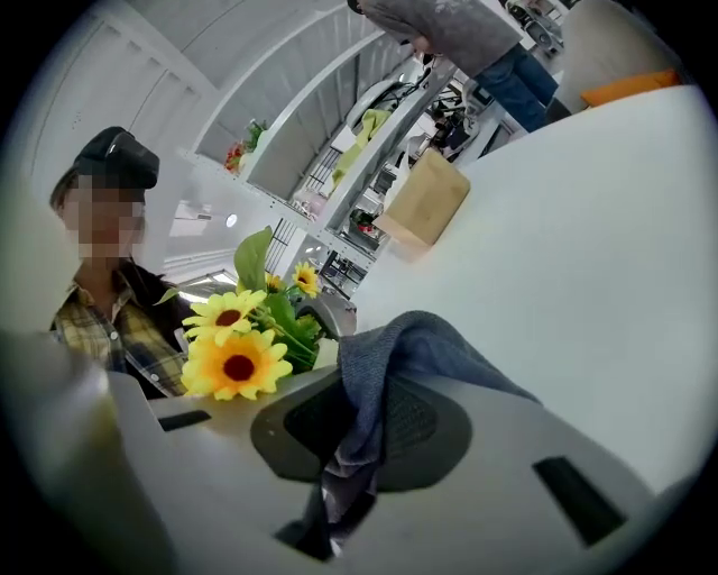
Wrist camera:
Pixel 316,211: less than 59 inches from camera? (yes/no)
Yes
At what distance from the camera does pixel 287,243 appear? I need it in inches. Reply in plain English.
From where the picture was taken, pixel 287,243 is about 271.4 inches away.
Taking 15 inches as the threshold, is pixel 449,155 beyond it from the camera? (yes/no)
Yes
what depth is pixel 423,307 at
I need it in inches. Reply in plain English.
From where the picture was taken, pixel 423,307 is about 6.9 inches away.
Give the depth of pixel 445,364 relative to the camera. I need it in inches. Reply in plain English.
Pixel 445,364 appears at a camera distance of 3.6 inches.
